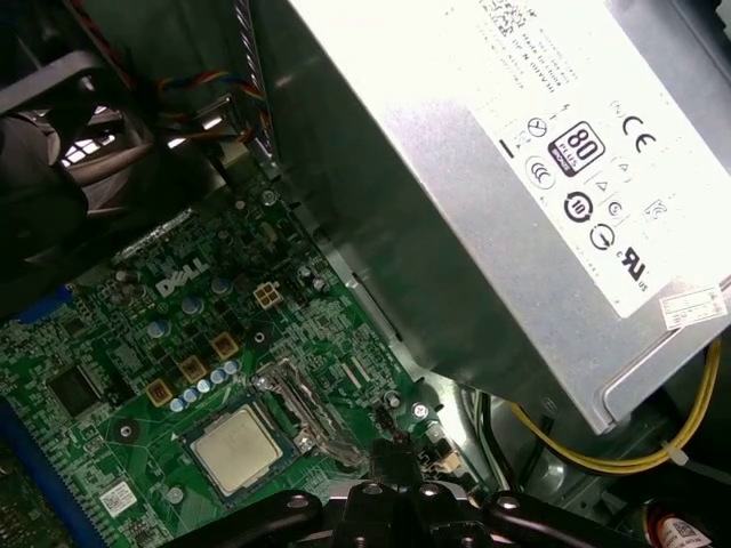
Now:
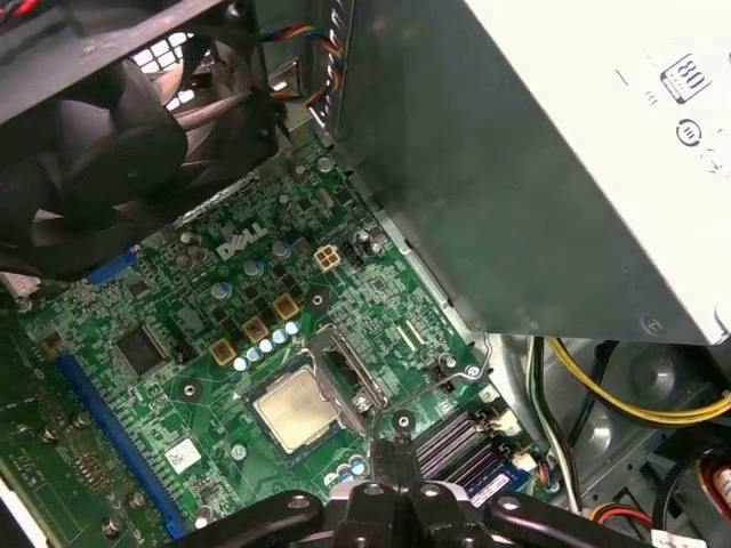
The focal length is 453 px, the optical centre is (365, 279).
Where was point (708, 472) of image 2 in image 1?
[653, 519]
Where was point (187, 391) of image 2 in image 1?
[124, 432]
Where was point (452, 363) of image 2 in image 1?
[396, 403]
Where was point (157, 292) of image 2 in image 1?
[93, 331]
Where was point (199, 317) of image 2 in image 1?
[137, 356]
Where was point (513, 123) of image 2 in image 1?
[401, 192]
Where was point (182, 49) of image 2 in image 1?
[46, 120]
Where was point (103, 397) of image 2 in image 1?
[35, 440]
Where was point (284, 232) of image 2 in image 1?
[226, 267]
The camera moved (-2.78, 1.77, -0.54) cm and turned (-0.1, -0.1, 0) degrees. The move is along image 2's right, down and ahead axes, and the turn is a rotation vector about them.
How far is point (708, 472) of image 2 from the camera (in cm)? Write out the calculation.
In image 1: (653, 519)
Lens distortion: small
Without the rotation = (653, 519) rotated by (0.1, 0.1, 0) degrees = (654, 518)
Shift in x = 654 - 708 = -54 px
Pixels from centre = 654 - 365 = 289 px
Depth = (focal length · move right - pixels from centre · move ahead) / shift = (453 · (-2.78) - 289 · (-0.54)) / (-54) = (-1259.34 - (-156.06)) / (-54) = -1103.28 / (-54) = 20.4 cm
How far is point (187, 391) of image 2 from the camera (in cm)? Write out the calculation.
In image 1: (124, 432)
Lens distortion: small
Without the rotation = (124, 432) rotated by (0.1, 0.1, 0) degrees = (125, 431)
Shift in x = 125 - 187 = -62 px
Pixels from centre = 125 - 365 = -240 px
Depth = (focal length · move right - pixels from centre · move ahead) / shift = (453 · (-2.78) - (-240) · (-0.54)) / (-62) = (-1259.34 - 129.6) / (-62) = -1388.94 / (-62) = 22.4 cm
